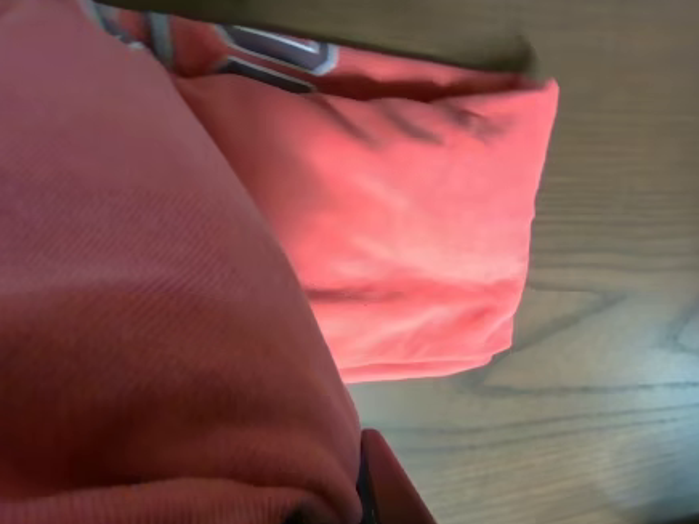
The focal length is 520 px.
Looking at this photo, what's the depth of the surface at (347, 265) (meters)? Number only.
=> 0.24
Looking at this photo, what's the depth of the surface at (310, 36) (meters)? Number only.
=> 0.22
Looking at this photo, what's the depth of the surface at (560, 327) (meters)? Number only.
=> 0.31
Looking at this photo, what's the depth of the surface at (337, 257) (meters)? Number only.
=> 0.23
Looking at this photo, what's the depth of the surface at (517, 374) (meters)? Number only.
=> 0.31
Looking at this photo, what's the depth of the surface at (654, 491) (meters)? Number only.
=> 0.38
